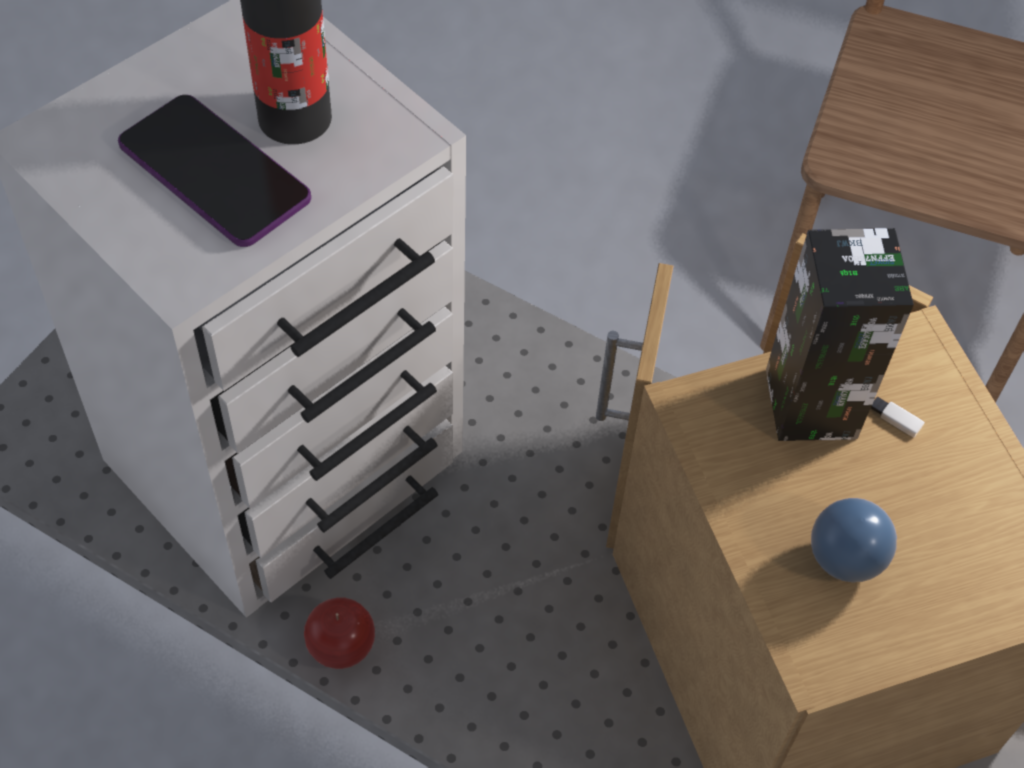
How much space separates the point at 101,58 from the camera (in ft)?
9.979

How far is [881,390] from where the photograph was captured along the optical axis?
1340mm

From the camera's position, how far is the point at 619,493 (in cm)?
150.2

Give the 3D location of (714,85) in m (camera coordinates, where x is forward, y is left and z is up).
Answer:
(3.056, -0.403, 0.594)

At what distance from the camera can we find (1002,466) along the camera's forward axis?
4.266 feet

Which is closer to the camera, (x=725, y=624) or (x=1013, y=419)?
(x=725, y=624)

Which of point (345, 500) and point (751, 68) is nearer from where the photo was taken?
point (345, 500)

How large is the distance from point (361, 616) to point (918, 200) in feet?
3.983

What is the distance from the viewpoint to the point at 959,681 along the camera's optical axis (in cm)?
123.9

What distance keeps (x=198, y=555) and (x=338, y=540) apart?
14.1 centimetres

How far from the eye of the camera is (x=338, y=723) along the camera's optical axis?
2293 millimetres

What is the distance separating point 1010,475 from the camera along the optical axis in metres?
1.296

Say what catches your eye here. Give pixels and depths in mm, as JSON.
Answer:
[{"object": "phone", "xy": [215, 170], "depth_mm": 1208}, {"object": "USB stick", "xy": [897, 416], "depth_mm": 1315}]

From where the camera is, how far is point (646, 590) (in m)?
1.504

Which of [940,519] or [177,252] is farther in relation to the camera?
[940,519]

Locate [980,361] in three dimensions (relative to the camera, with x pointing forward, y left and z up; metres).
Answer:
(2.701, -0.824, 0.040)

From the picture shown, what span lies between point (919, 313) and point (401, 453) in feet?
1.714

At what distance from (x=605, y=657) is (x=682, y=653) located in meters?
0.116
